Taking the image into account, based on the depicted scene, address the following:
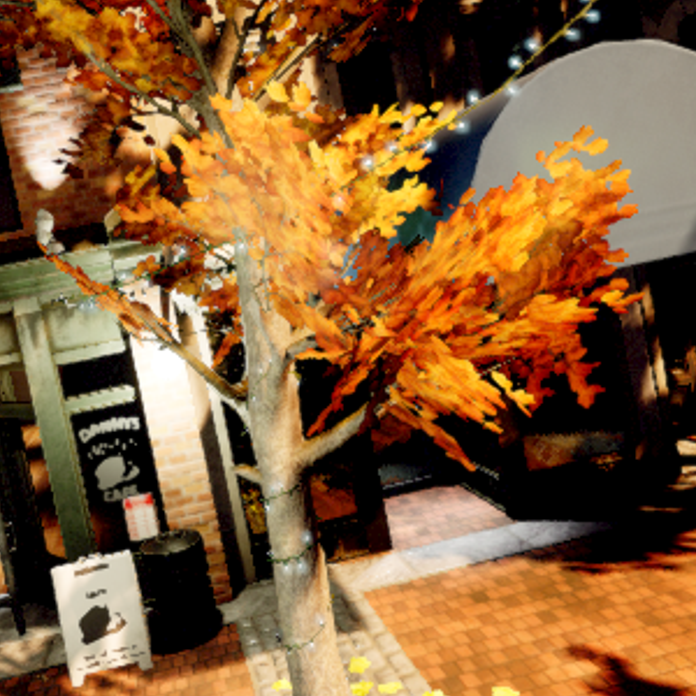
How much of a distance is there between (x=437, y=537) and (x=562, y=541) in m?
1.30

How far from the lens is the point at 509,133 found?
14.3ft

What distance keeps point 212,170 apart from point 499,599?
223 inches

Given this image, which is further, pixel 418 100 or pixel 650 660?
pixel 418 100

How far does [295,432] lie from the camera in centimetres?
450

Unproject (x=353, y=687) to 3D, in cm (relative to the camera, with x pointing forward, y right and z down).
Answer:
(605, -2, 261)

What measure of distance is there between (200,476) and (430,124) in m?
4.36

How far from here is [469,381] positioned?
2673 millimetres

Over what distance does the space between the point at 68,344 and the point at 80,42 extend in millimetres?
4229

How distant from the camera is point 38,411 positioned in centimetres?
718

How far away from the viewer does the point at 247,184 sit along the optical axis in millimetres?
2790

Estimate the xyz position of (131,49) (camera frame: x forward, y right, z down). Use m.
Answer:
(3.69, -1.15, -1.58)

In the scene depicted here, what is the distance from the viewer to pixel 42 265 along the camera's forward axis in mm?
6845

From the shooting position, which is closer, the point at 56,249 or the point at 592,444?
the point at 56,249

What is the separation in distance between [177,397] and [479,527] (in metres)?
3.77

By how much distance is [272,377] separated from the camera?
3.97 meters

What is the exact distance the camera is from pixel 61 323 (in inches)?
285

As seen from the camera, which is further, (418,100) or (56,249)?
(418,100)

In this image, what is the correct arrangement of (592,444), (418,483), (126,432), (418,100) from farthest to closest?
(126,432)
(418,483)
(592,444)
(418,100)

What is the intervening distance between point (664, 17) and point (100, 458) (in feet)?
39.1

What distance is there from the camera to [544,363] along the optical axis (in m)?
3.40

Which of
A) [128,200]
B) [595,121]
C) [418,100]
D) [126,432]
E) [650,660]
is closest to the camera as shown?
[595,121]

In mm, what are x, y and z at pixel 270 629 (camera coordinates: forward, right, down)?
(7130, -788, 2619)
